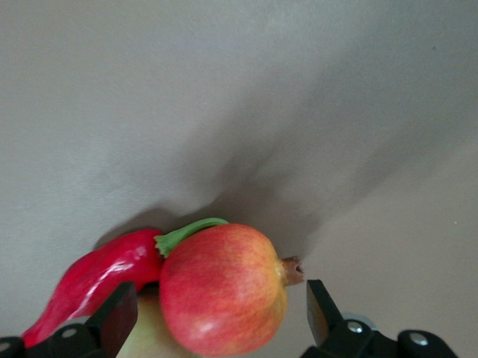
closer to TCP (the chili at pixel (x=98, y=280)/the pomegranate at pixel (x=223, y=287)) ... The pomegranate
